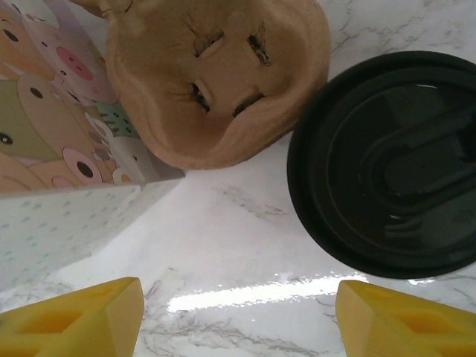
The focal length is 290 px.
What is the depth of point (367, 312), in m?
0.073
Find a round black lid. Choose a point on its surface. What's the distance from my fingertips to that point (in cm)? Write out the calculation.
Where the fingertips would meet: at (239, 293), depth ~ 9.3 cm
Round black lid: at (382, 158), depth ~ 10.3 cm
Forward = object depth - fingertip depth = 10.3 - 9.3 = 1.0 cm
Right of the fingertips ~ 5.1 cm
Down from the fingertips ~ -4.4 cm
Total distance = sqrt(forward**2 + right**2 + down**2) = sqrt(1.0**2 + 5.1**2 + (-4.4)**2) = 6.8 cm
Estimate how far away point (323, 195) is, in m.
0.110
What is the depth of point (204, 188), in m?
0.215
